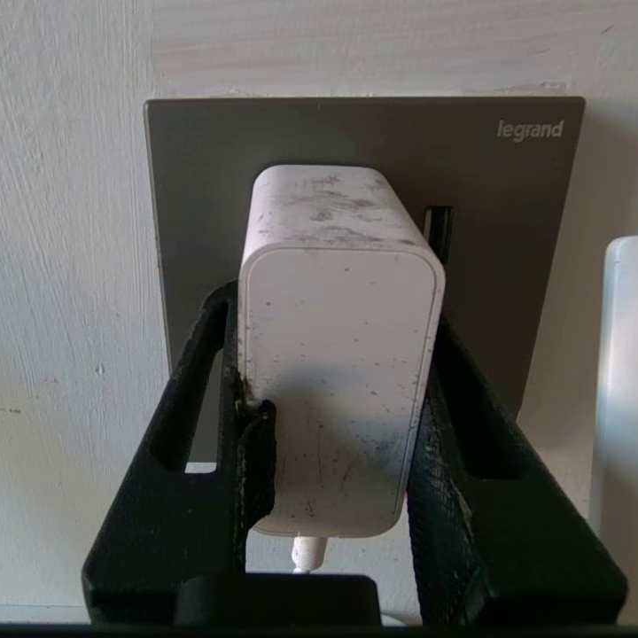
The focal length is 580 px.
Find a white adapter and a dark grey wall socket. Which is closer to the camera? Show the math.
White adapter: at (343, 268), depth ≈ 8.7 cm
Dark grey wall socket: at (473, 153), depth ≈ 12.2 cm
Compare the depths: 8.7 < 12.2
Answer: white adapter
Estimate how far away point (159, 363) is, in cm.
15.3
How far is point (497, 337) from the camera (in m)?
0.142
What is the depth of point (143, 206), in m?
0.135
